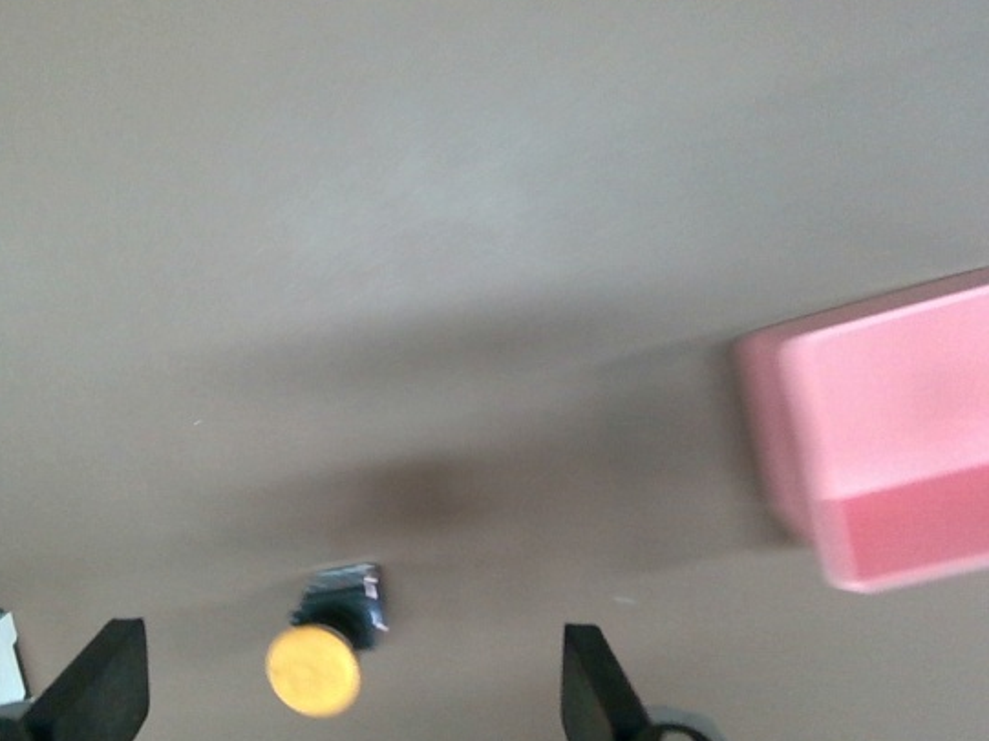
### In camera-relative terms, what left/right, up/down and forward/back movement carries the pink tray near (865, 392) to the position of the yellow button near (313, 666)?
A. 26.1 cm to the left, 11.4 cm down, 4.4 cm back B. 26.1 cm to the right, 11.4 cm down, 4.4 cm back C. 26.1 cm to the left, 11.4 cm up, 4.4 cm back D. 26.1 cm to the right, 11.4 cm up, 4.4 cm back
A

### Is the yellow button wider than 7 cm in width?
A. No B. Yes
A

